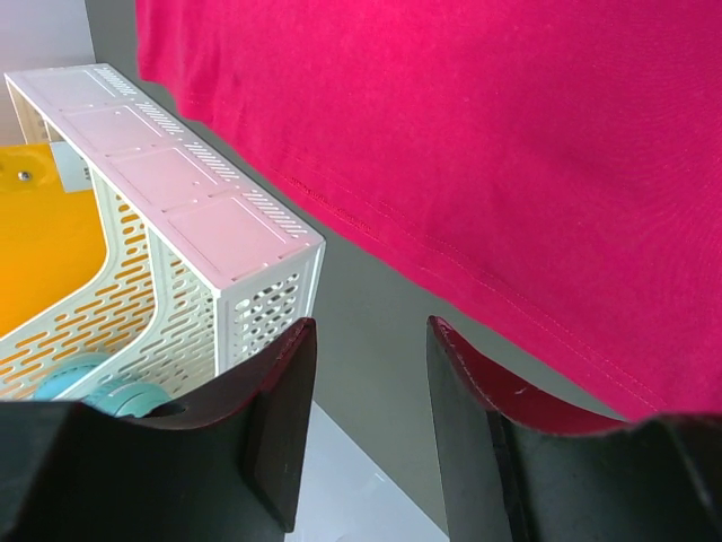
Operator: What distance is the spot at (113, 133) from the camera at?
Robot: 35 cm
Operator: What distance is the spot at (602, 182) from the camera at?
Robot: 17 cm
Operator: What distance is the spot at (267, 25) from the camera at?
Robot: 27 cm
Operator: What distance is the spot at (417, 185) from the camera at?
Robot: 24 cm
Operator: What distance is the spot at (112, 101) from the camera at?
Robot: 39 cm
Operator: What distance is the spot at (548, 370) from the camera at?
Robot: 23 cm
